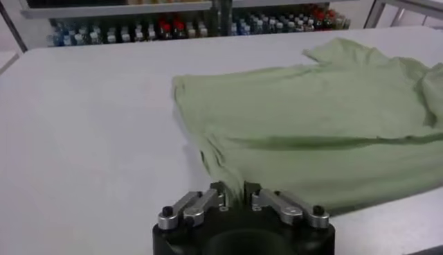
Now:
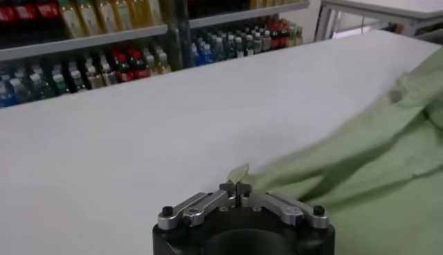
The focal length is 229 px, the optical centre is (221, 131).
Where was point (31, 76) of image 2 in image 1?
[91, 34]
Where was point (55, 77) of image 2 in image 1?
[109, 37]
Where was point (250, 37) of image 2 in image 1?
[293, 24]
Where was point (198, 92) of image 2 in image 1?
[216, 56]
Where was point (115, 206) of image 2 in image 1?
[129, 119]
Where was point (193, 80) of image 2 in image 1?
[216, 47]
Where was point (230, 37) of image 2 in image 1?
[271, 21]
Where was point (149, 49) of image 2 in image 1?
[193, 24]
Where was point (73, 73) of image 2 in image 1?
[123, 35]
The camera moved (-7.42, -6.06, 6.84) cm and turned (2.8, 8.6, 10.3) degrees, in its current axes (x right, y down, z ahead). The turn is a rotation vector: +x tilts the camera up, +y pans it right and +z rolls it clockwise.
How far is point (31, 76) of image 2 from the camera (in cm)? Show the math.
Same point in image 1: (91, 34)
Lens distortion: small
Without the rotation = (91, 34) rotated by (-2.8, -8.6, -10.3) degrees = (28, 67)
Parallax in y = 67 - 76 = -9 px, too small to triangulate
Depth by eye ≈ 99.6 cm
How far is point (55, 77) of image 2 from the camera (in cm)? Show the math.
Same point in image 1: (109, 37)
Lens distortion: small
Without the rotation = (109, 37) rotated by (-2.8, -8.6, -10.3) degrees = (49, 68)
Parallax in y = 68 - 77 = -9 px, too small to triangulate
Depth by eye ≈ 103.3 cm
